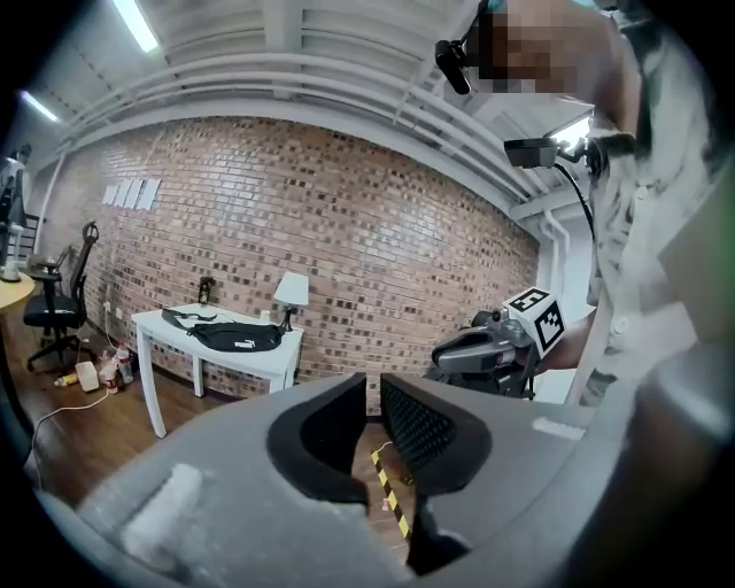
camera to the surface at 373,381 distance pls
I'd estimate 1.30 m.
Could you estimate how far the surface at 325,229 is from the camera?
Looks like 1.17 m.
Give the 3D distance separating the surface at 358,377 and the surface at 471,230.
Around 1.82 m, point to point.
